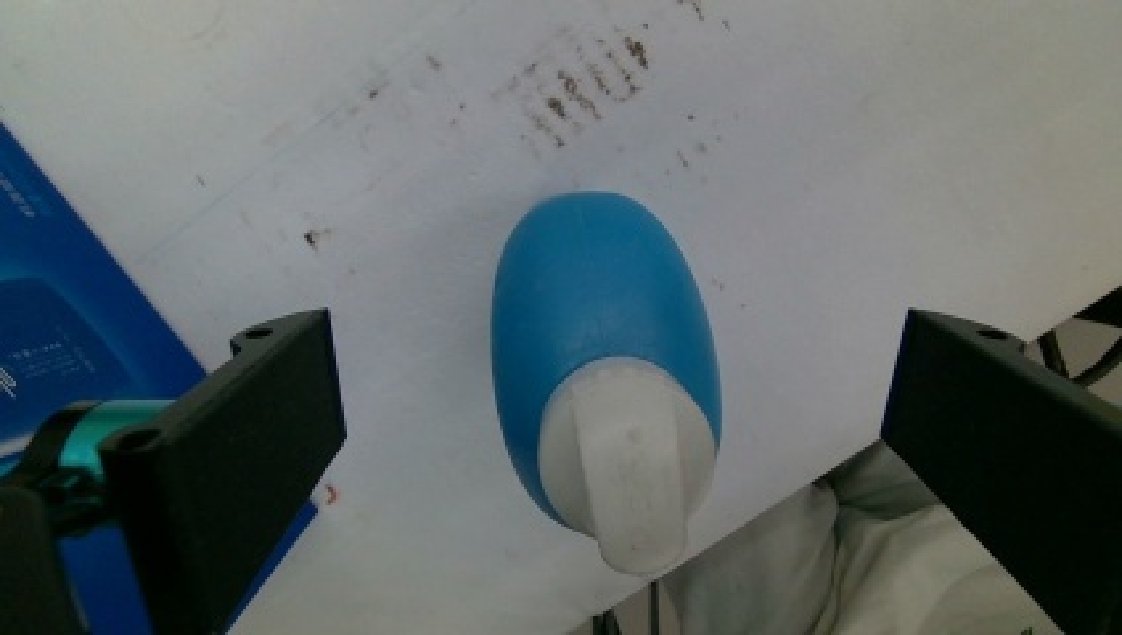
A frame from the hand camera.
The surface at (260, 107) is 0 millimeters above the tabletop.
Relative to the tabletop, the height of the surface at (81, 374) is 64 millimeters.
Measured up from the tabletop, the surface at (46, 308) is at 55 millimeters.
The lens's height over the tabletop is 285 millimeters.
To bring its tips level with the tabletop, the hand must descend 176 millimeters.
